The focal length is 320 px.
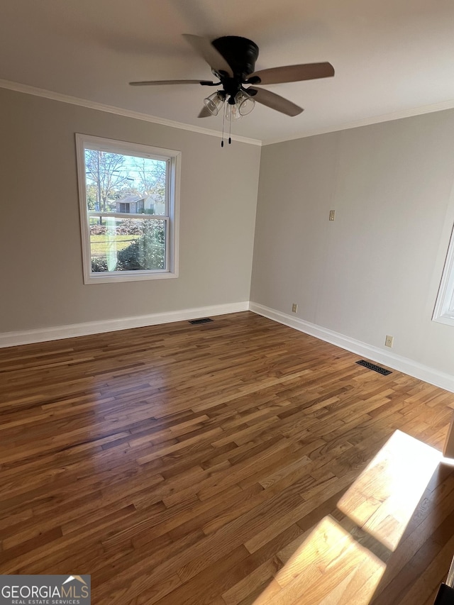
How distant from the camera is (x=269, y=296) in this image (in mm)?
4848

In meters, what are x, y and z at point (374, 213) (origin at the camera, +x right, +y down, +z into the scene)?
(1.56, -0.94, 3.40)

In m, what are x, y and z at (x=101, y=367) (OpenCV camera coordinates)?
(-1.20, 0.62, 3.07)

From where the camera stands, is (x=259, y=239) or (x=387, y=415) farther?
(x=259, y=239)

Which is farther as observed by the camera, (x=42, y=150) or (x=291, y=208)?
(x=291, y=208)

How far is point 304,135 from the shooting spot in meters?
4.00

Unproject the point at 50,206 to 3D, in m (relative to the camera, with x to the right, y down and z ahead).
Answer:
(-1.83, -0.99, 3.34)

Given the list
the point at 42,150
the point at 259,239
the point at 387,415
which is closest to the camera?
the point at 387,415

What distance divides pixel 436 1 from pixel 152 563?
289 centimetres

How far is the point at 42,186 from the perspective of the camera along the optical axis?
325 centimetres

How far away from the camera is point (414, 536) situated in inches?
61.2

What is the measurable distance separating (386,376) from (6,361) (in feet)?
12.2

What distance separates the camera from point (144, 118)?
3.64m

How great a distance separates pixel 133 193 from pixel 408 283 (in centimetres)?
323

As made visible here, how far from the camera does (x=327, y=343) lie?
157 inches

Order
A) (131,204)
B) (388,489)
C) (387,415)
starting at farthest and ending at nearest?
(131,204)
(387,415)
(388,489)

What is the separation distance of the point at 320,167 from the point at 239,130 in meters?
1.13

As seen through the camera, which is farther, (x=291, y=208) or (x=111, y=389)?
(x=291, y=208)

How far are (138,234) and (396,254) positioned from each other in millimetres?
2973

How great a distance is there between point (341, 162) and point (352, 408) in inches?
105

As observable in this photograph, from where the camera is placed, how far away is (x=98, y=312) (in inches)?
154

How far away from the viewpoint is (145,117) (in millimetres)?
3643

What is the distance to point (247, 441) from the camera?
2146 mm
